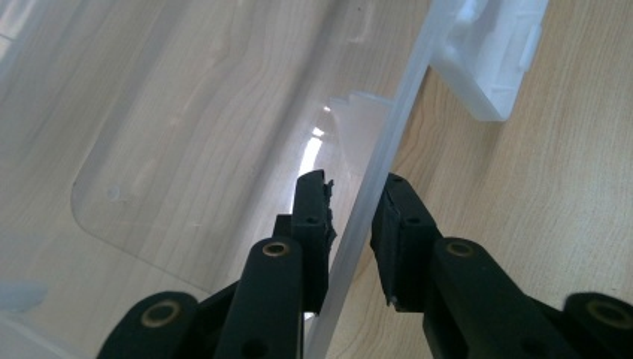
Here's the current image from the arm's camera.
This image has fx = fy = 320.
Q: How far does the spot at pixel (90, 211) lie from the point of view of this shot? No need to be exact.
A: 20 cm.
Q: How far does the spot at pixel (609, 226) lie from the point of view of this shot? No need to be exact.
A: 15 cm.
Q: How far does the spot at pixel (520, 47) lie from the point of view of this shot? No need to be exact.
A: 12 cm.
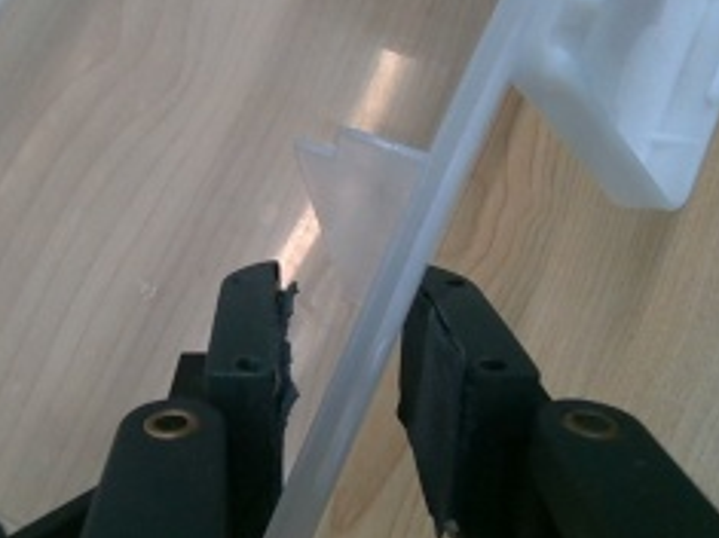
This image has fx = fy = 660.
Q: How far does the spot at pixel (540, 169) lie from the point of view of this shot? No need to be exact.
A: 19 cm.
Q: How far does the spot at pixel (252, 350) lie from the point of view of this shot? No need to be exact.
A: 8 cm.
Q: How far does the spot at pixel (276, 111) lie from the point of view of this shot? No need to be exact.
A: 20 cm.
